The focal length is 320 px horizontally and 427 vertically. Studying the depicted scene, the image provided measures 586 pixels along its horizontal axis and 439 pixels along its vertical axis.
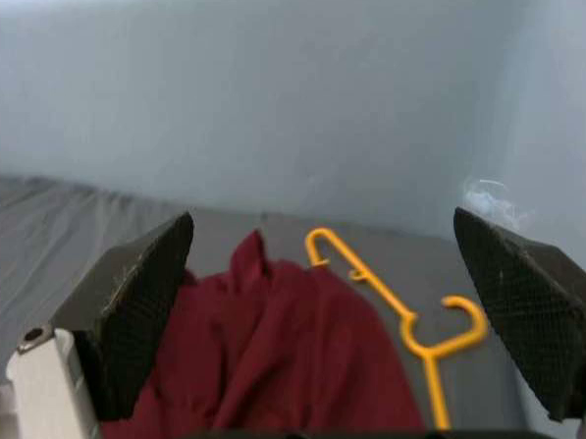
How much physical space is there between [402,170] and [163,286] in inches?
21.35

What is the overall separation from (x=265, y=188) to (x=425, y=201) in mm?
329

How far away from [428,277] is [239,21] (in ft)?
1.532

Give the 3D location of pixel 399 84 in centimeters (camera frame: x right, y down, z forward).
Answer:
(17.5, -16.7, 52.3)

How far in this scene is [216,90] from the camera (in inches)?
25.50

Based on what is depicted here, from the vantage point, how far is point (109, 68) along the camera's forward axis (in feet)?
2.365

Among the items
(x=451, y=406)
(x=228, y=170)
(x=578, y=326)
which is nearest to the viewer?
(x=578, y=326)

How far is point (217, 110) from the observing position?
0.665m

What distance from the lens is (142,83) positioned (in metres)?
0.704

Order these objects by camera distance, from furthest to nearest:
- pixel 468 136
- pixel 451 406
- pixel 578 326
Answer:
pixel 468 136 > pixel 451 406 > pixel 578 326

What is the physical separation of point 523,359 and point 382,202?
0.547 m

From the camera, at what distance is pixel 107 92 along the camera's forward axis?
75.1cm

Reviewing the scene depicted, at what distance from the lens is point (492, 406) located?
1.212 feet

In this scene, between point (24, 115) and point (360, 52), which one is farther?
point (24, 115)

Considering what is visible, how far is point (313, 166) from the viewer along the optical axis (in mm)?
641

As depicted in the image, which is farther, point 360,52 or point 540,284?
point 360,52

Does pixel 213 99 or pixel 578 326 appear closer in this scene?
pixel 578 326

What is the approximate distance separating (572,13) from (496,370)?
0.343 m

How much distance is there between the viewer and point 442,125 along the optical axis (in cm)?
52.5

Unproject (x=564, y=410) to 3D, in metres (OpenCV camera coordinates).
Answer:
(0.066, 0.035, 0.075)

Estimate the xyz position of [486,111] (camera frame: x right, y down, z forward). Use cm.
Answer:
(30.4, -12.7, 49.3)

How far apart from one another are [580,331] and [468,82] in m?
0.497

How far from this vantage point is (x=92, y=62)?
2.399 ft
